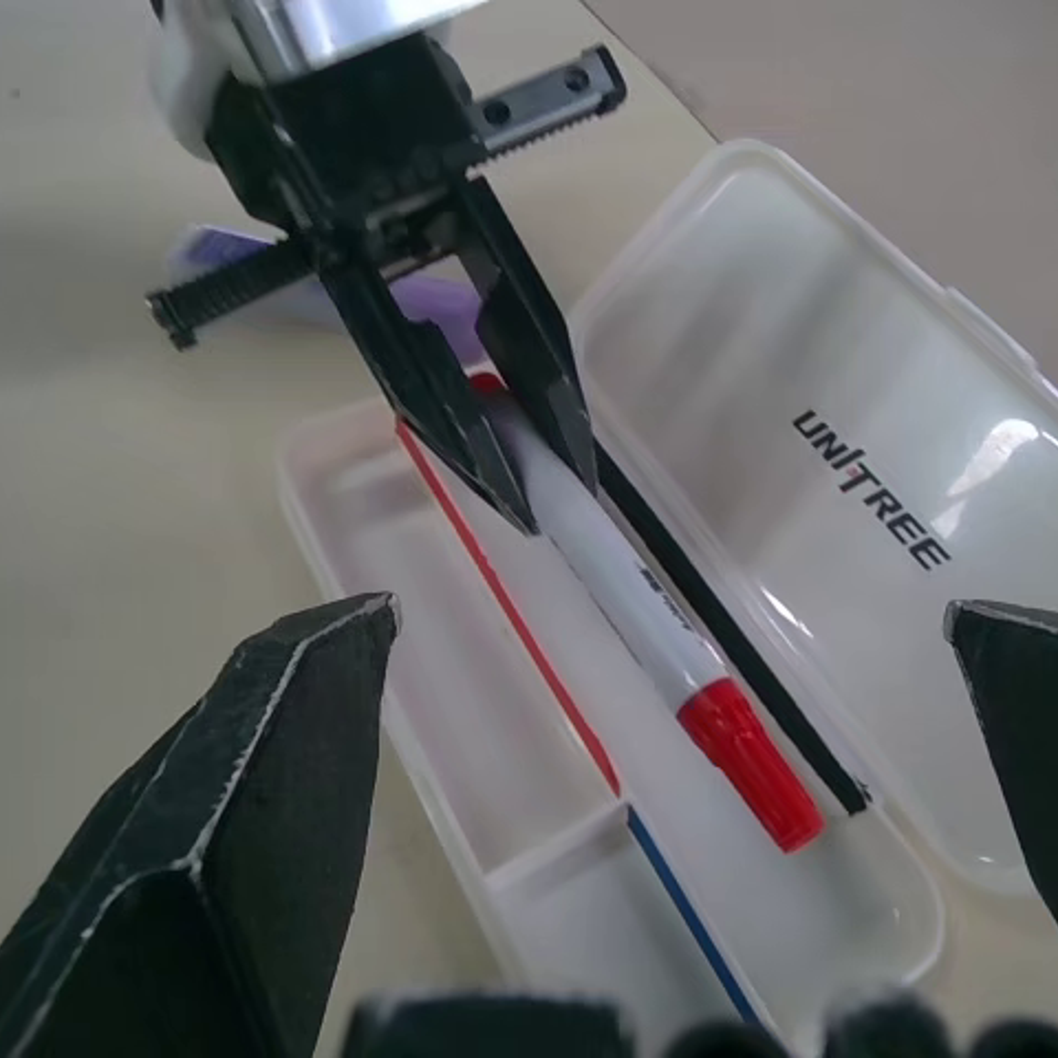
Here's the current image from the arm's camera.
Query: What would a ruler say the small dark red-tipped cap at pixel (x=719, y=721) is, lengthwise? Round it.
Result: 4 cm.
Query: Need to know how long the slim white-barrelled red marker is before moving on. Round it.
Result: 13 cm.
Query: How far is the small dark red-tipped cap at pixel (x=719, y=721) from where the picture was taken? Round it.
Result: 19 cm.
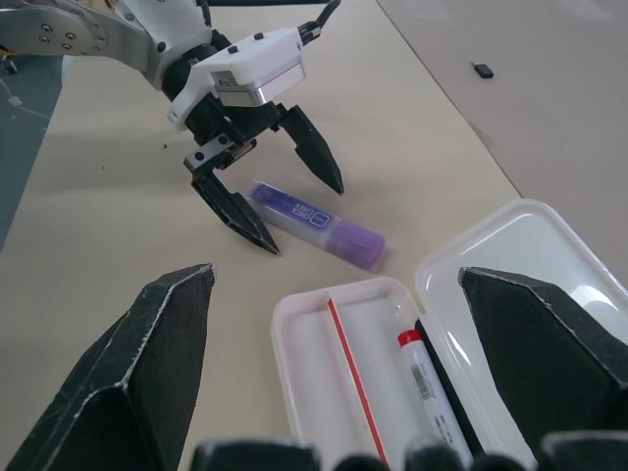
Query: What would a ruler say the purple marker is, lengthwise? Round it.
Result: 11 cm.
Query: How far is the purple marker from where the picture was taken? Round it.
Result: 28 cm.
